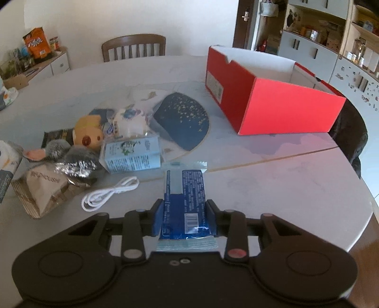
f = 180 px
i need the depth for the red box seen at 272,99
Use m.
0.242 m
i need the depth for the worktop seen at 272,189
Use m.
0.221 m
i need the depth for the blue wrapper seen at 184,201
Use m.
0.147 m
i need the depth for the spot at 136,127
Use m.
0.229 m
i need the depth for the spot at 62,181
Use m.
0.166 m
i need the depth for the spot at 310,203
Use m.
0.206 m
